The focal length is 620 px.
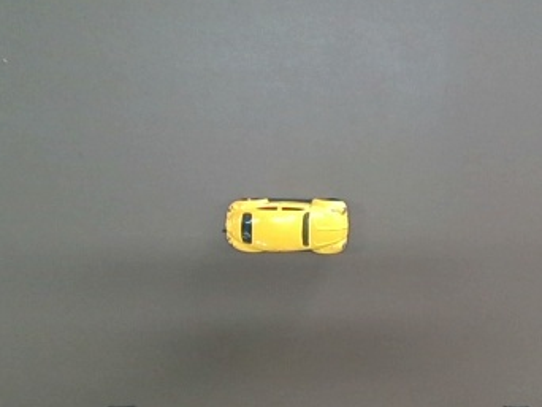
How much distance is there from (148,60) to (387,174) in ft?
0.763

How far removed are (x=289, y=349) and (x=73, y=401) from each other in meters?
0.198

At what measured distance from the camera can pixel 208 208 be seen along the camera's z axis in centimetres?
56.1

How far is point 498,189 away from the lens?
0.543m

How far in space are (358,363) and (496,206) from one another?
0.635ft

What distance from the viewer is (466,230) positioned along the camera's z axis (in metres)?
0.549

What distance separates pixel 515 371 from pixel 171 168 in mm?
371

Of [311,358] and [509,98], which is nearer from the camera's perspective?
[509,98]

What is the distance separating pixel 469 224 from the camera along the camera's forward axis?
21.57 inches

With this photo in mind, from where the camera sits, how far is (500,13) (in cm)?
52.5

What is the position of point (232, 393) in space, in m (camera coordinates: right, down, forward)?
(-0.034, 0.174, 0.577)

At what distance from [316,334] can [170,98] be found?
24.9 cm

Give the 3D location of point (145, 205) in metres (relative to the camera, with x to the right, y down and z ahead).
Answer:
(-0.109, 0.001, 0.564)

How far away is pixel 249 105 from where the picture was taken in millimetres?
549

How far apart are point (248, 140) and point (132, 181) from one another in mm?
108

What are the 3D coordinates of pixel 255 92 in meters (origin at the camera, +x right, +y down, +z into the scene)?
(-0.012, -0.098, 0.547)

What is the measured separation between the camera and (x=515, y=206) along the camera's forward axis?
544 mm

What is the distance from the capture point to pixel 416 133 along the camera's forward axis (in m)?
0.542

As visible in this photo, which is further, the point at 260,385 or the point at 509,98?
the point at 260,385

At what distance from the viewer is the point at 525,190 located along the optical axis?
0.541m

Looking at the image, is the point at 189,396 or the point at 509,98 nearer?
the point at 509,98
